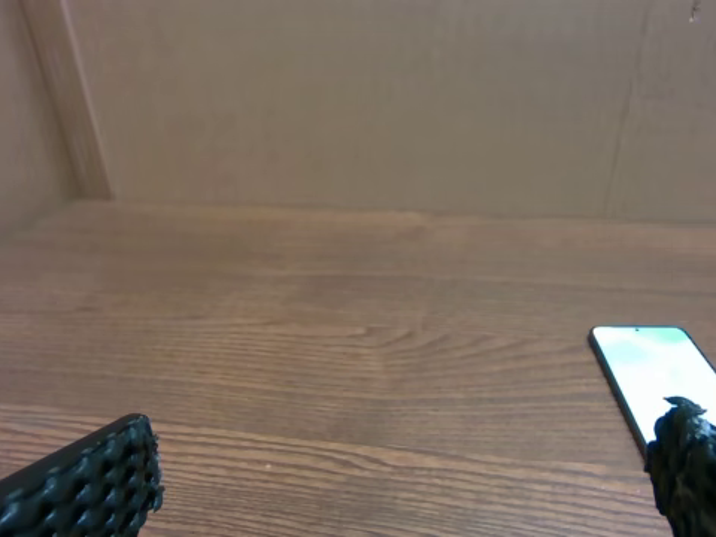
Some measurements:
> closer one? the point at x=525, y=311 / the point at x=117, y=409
point at x=117, y=409
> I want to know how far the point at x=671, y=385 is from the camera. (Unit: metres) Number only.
0.317
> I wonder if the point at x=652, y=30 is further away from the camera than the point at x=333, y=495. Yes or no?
yes
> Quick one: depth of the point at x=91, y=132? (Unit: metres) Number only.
0.674
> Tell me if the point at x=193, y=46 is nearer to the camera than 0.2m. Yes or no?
no
